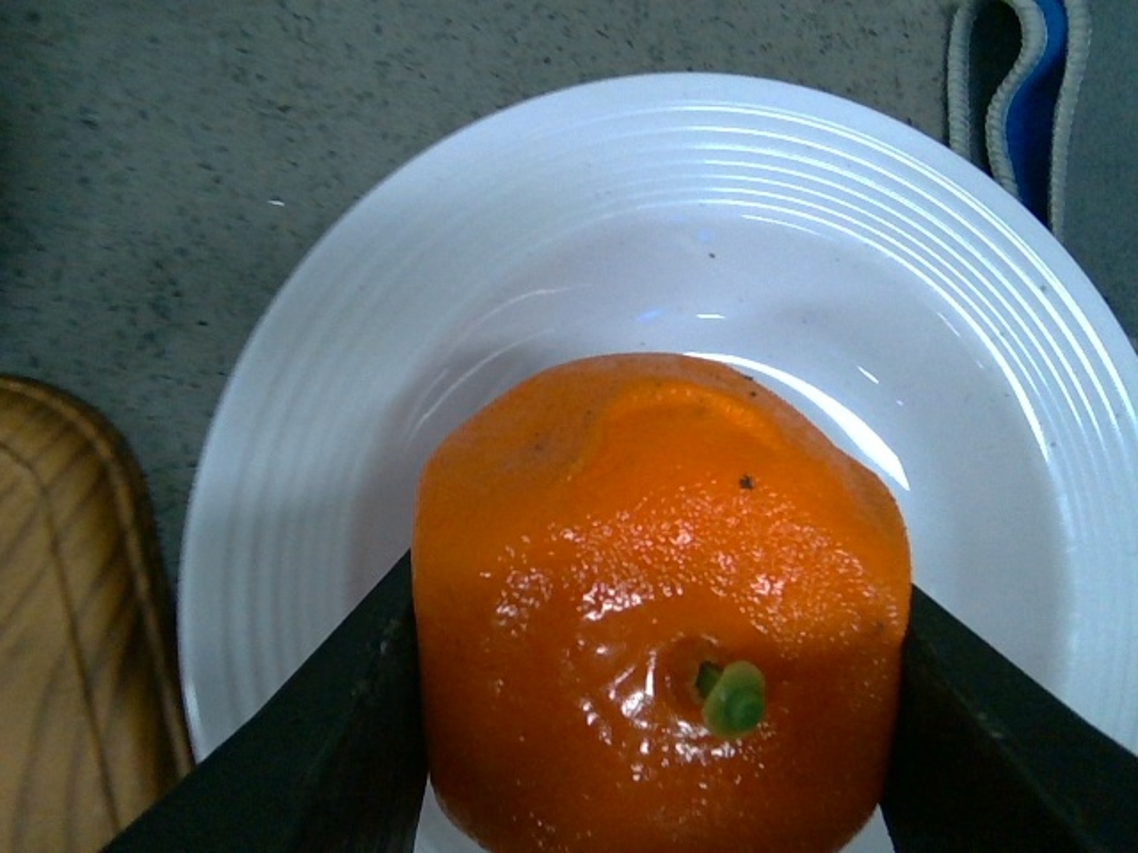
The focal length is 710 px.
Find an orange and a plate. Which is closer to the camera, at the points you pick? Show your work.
Orange: pixel (637, 519), depth ≈ 7.2 cm
Plate: pixel (760, 226), depth ≈ 16.5 cm
Compare the depths: 7.2 < 16.5
Closer to the camera: orange
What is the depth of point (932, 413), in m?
0.17
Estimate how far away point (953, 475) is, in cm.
17.1
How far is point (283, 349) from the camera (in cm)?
13.9
